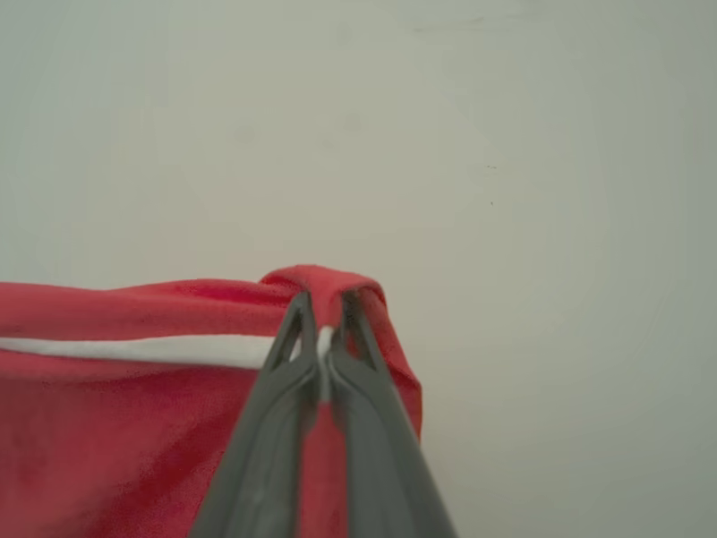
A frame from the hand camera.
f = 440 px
The depth at the surface at 192,166 is 32.1 cm.
The straight-line distance between the surface at 668,259 and the surface at 192,166 is 34.7 cm.
Looking through the camera, the surface at 652,354 is about 31.5 cm away.
The camera is separated from the surface at 527,28 by 29.3 cm.
The surface at 83,24 sits 34.6 cm from the camera.
